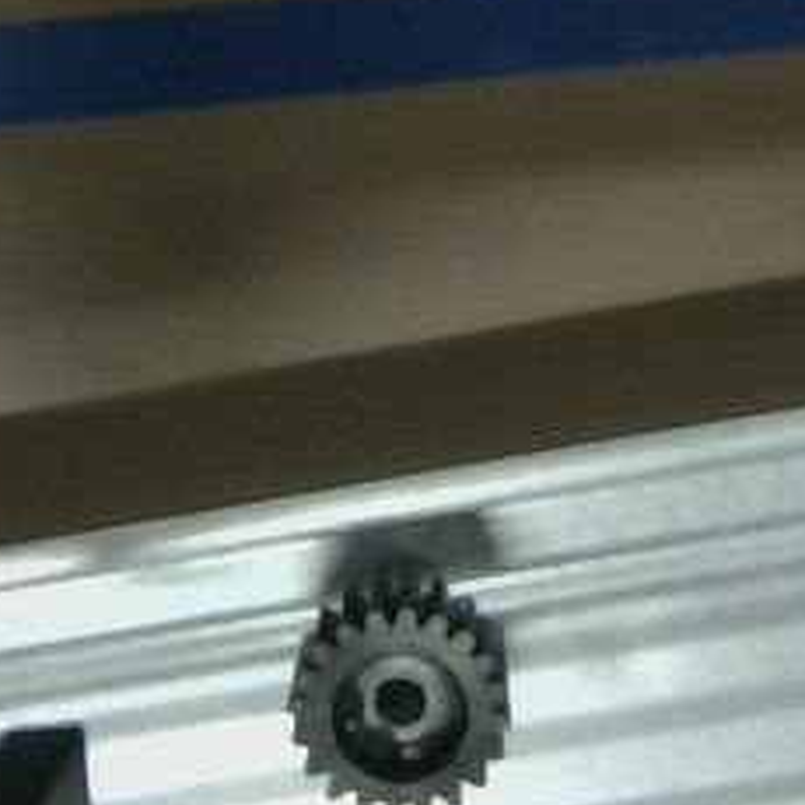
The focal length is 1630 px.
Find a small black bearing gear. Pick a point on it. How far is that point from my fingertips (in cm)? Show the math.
Where the fingertips would meet: at (574, 757), depth ≈ 16.0 cm
Small black bearing gear: at (397, 705), depth ≈ 15.8 cm
Ahead = object depth - fingertip depth = 15.8 - 16.0 = -0.2 cm
Right of the fingertips ≈ -1.7 cm
Down from the fingertips ≈ -0.6 cm
Total distance = sqrt(ahead^2 + right^2 + down^2) = sqrt((-0.2)^2 + (-1.7)^2 + (-0.6)^2) = 1.8 cm
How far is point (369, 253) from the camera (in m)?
0.163
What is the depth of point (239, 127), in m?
0.161
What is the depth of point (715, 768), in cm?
17.1
